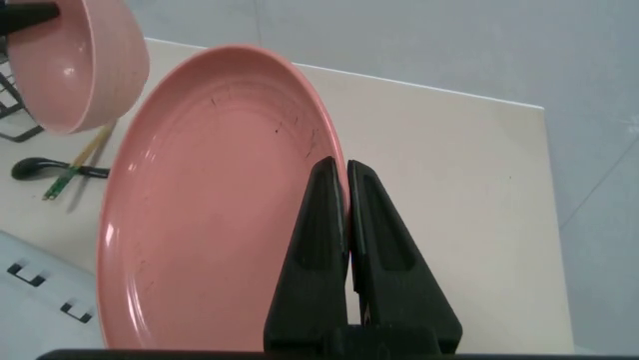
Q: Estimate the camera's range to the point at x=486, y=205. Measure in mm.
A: Looks like 494 millimetres.
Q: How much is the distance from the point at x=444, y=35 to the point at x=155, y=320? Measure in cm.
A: Looks like 64.1 centimetres.
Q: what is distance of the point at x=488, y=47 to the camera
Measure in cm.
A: I'd say 59.6 centimetres.
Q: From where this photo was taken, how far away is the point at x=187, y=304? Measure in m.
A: Roughly 0.176 metres from the viewpoint.
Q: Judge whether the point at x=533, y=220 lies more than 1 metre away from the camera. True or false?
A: false
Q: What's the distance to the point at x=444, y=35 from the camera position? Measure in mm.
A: Estimated at 610 millimetres.
